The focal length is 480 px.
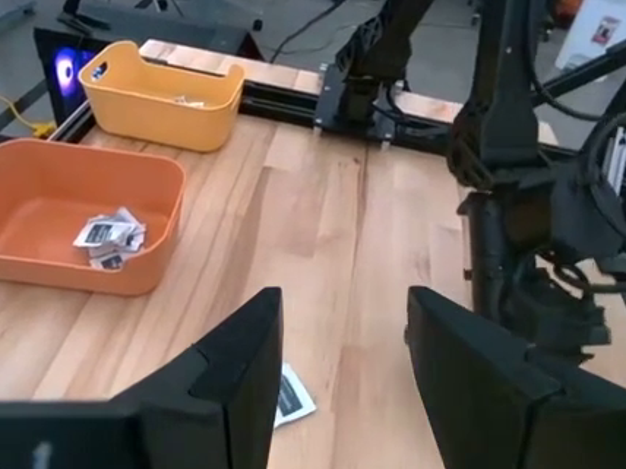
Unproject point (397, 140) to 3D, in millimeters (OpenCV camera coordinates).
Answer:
(129, -145, 732)

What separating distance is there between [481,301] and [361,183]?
289 millimetres

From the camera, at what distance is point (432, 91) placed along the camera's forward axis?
8.911 ft

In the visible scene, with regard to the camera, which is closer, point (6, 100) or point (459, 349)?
point (459, 349)

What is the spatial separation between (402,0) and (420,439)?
0.48 metres

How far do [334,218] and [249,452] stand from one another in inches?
20.88

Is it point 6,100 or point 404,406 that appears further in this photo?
point 6,100

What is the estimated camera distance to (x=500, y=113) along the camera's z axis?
1.339 feet

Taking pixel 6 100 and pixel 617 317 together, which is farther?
pixel 6 100

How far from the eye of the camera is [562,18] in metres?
3.69

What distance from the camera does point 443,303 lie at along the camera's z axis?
0.312 feet

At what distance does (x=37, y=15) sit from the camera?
2628 mm

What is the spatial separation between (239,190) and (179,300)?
184 millimetres

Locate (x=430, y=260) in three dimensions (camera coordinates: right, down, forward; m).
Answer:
(0.141, 0.031, 0.573)

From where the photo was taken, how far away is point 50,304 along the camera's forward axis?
0.45 m

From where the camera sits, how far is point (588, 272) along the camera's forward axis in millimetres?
606

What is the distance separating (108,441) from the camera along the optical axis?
3.3cm

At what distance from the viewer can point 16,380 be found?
394 mm

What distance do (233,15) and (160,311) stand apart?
2.99m

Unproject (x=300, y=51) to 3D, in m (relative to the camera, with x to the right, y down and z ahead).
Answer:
(-0.077, -1.108, 2.848)

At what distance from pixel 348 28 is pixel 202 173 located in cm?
292.8

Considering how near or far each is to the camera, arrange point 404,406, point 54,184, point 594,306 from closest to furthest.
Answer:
point 594,306, point 404,406, point 54,184

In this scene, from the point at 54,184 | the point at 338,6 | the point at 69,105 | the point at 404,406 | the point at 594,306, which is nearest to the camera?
the point at 594,306
